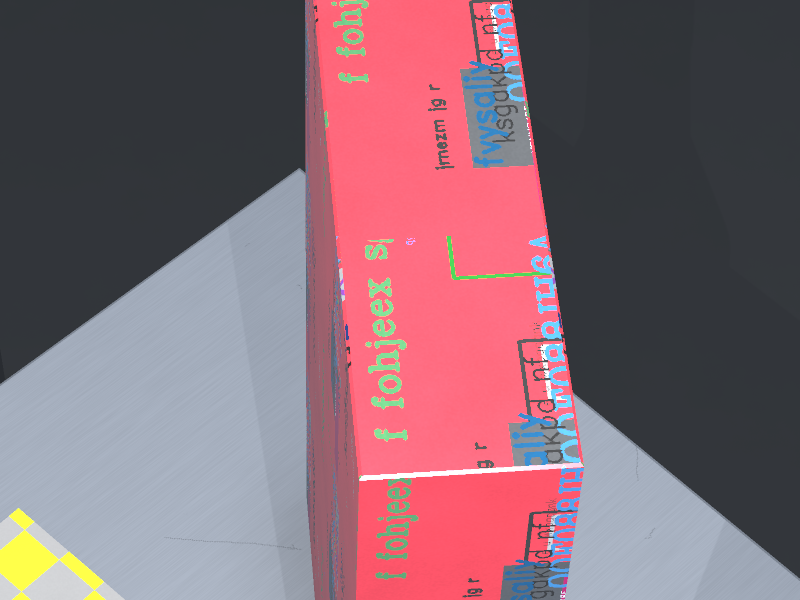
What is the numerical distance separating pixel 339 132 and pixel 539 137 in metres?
1.52

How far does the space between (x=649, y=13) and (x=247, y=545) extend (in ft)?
4.57

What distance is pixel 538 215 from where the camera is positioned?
682 millimetres

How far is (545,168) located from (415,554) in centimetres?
154.4

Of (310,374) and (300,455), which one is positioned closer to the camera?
(310,374)

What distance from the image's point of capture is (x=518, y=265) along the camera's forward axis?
0.67 metres

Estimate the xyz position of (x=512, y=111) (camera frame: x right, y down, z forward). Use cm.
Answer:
(3.0, -5.0, 70.3)

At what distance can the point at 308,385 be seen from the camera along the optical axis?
912 millimetres

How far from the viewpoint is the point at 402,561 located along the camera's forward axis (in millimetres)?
665

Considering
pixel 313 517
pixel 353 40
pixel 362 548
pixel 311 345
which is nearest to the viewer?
pixel 362 548

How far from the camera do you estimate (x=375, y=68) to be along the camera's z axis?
71.1 centimetres

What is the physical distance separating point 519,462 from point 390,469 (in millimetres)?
31

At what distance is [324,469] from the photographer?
2.695 ft

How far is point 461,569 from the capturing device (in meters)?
0.67

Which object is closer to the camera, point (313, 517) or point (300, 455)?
point (313, 517)

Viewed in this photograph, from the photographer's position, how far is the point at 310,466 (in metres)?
0.93

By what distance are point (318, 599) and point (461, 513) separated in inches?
11.32

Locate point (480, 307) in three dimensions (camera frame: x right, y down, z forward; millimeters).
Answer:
(20, 2, 664)

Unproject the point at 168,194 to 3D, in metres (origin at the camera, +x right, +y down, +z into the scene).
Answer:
(-0.187, -0.085, 2.167)

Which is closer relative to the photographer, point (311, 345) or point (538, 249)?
point (538, 249)

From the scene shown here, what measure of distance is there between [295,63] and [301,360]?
1249 mm

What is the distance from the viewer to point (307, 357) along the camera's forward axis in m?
0.91

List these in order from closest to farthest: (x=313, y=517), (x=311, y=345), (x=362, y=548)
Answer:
1. (x=362, y=548)
2. (x=311, y=345)
3. (x=313, y=517)
